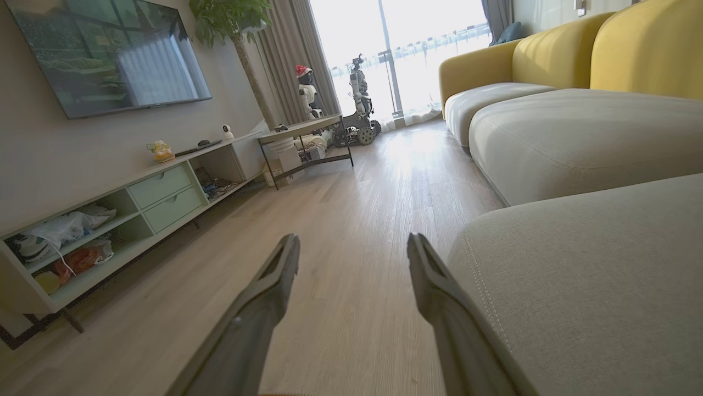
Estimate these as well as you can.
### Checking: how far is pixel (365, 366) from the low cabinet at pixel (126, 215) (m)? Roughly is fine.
Just about 1.51 meters.

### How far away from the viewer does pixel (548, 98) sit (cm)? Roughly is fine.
Its depth is about 121 centimeters.

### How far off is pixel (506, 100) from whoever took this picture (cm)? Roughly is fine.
Close to 159 centimeters.

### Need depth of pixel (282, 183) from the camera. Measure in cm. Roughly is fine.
The camera is 255 centimeters from pixel (282, 183).

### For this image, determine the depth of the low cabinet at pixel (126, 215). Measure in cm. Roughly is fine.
The low cabinet at pixel (126, 215) sits about 146 centimeters away.

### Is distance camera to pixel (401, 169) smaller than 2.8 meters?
yes

